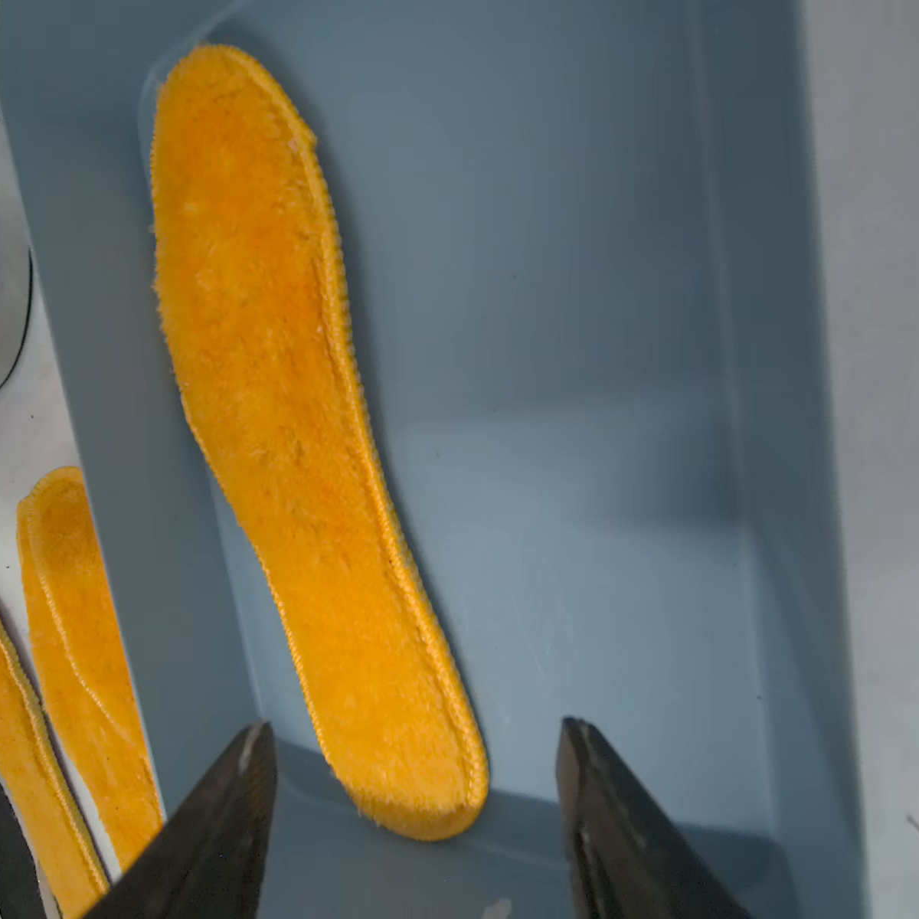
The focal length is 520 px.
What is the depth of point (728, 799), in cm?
12.8
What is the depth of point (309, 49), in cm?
14.5
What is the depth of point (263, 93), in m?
0.14
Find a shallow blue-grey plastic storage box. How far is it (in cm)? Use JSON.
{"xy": [563, 151], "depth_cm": 11.9}
